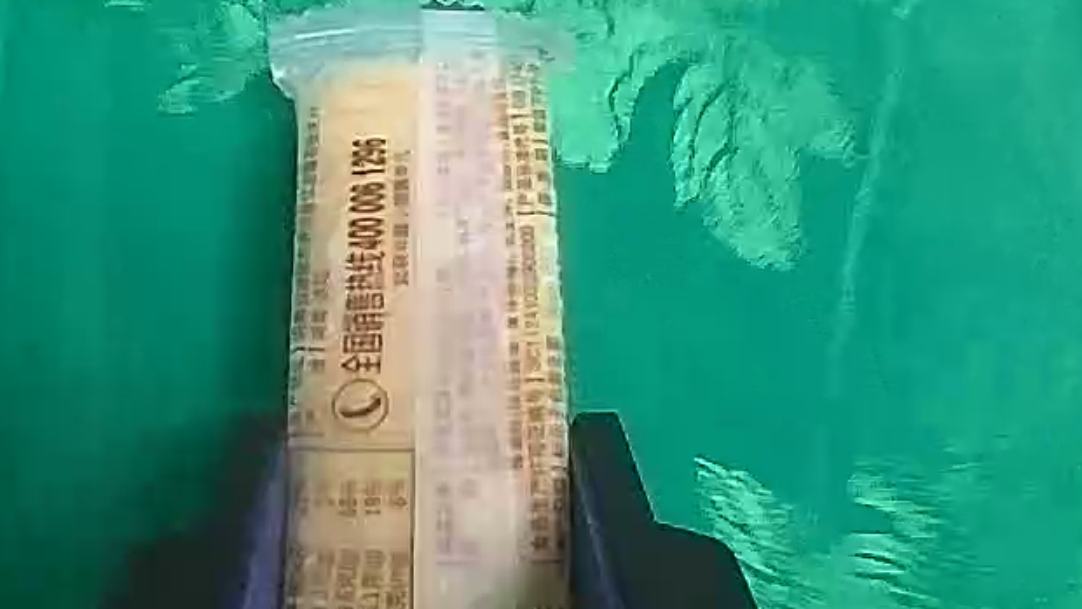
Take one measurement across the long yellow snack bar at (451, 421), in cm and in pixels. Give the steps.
Actual span ≈ 3.1 cm
Opposite edges: (285, 421), (566, 421)
Apparent span = 566 - 285 = 281 px
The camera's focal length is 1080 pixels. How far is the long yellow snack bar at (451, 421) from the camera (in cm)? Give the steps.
Depth = focal length × actual span / apparent span = 1080 × 3.1 / 281 = 11.9 cm
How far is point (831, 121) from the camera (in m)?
0.176
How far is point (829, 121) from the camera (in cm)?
17.6
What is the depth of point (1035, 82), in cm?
18.9
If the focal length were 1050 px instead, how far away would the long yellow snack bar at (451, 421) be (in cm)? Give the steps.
Depth = focal length × actual span / apparent span = 1050 × 3.1 / 281 = 11.6 cm
